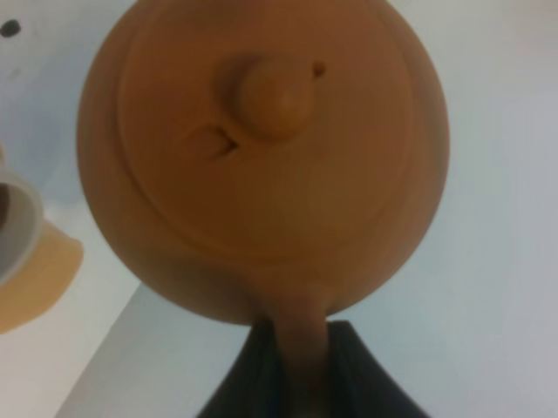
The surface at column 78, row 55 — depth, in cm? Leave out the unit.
23.9
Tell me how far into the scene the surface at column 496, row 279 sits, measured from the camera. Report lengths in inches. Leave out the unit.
16.8
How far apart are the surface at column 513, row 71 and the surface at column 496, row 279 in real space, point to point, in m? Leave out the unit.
0.161
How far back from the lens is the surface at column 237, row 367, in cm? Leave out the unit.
9.6
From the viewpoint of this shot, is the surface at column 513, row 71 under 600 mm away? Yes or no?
Yes
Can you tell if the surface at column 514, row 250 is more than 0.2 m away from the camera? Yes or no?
Yes
